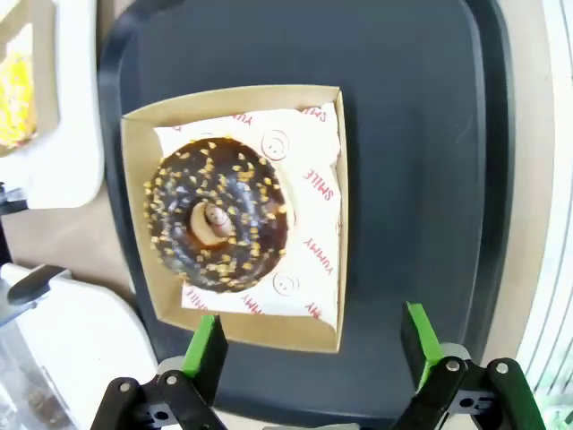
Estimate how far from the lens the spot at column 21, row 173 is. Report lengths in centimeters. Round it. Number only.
27
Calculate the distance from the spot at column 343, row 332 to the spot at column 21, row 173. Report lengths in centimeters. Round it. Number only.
37
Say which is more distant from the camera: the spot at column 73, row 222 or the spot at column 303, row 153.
spot at column 73, row 222
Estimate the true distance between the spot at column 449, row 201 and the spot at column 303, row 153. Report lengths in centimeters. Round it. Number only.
9
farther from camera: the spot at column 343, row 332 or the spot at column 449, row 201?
spot at column 343, row 332
